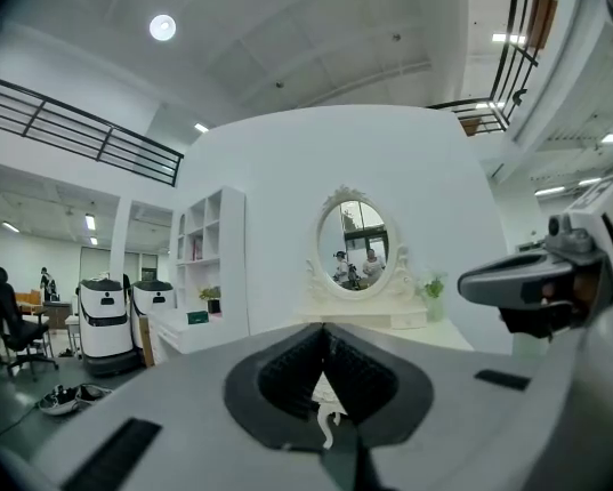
Input: What is the true 3D distance from point (427, 99) to the table at (377, 316)? Answer in m. Tell me briefly.
Output: That's roughly 5.83m.
Input: Given point (437, 241) and point (267, 340), return the one closer to the camera. Tell me briefly.
Output: It's point (267, 340).
Input: Any idea how far point (419, 190) is from point (267, 340)? Answer in m. Tell me briefly.
Output: It comes to 1.10m.
Input: Let me know the depth of the table at (377, 316). Answer in m. Tell me briefly.
Output: Estimated at 0.83m.
Input: Tell me if point (202, 183) is nearer to the camera than 1m.
Output: no
